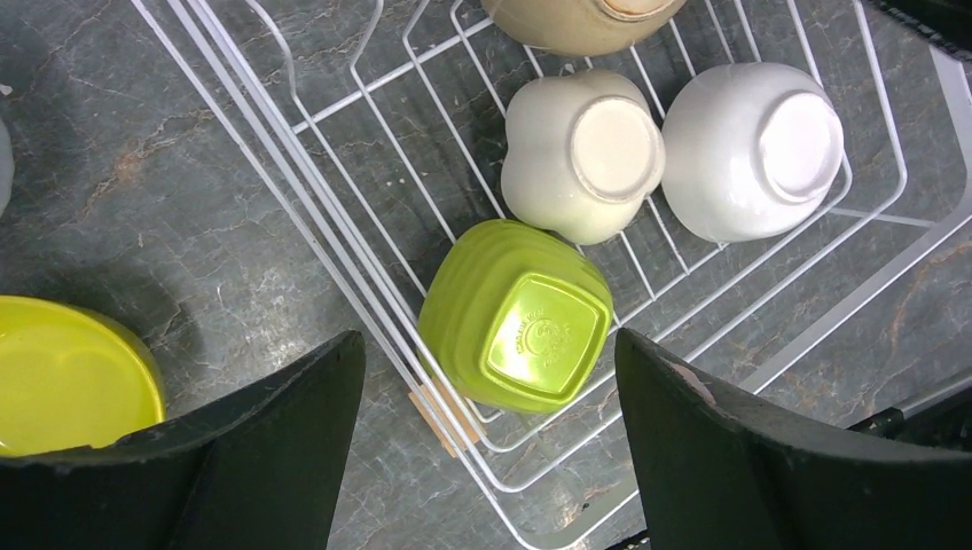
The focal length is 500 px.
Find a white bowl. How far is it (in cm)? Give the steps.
Position in the image: (751, 131)
Edges: (753, 63), (753, 238)
Apparent size = 238 - 63 = 175 px
Actual size ≈ 9.7 cm
Depth = focal length · actual size / apparent size = 500 · 9.7 / 175 = 27.7 cm
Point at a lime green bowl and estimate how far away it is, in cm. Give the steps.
Position in the image: (515, 317)
Edges: (435, 279), (596, 360)
Apparent size = √((596 - 435)² + (360 - 279)²) = 180 px
Actual size ≈ 9.2 cm
Depth = focal length · actual size / apparent size = 500 · 9.2 / 180 = 25.6 cm
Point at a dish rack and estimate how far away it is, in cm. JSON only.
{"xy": [426, 71], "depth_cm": 27.9}
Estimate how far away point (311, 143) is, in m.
0.267
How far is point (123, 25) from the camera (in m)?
0.235
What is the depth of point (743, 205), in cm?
27.1
